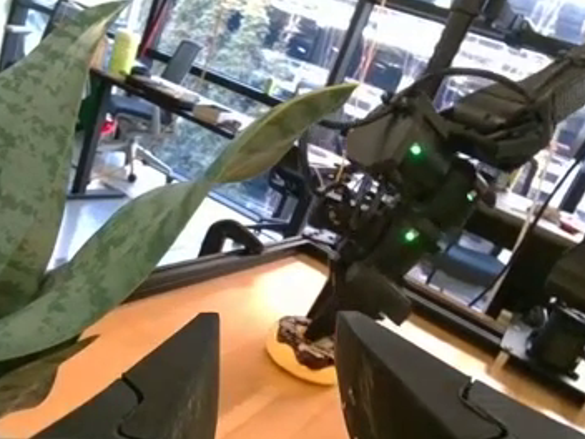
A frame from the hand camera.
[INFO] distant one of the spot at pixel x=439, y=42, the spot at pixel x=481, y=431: The spot at pixel x=439, y=42.
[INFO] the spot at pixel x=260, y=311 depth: 0.588 meters.
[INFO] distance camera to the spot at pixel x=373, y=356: 0.086 meters.
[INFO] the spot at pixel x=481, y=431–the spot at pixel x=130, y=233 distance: 0.083 meters.
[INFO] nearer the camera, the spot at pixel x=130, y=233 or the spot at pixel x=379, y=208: The spot at pixel x=130, y=233.
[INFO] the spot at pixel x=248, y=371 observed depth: 0.461 meters.
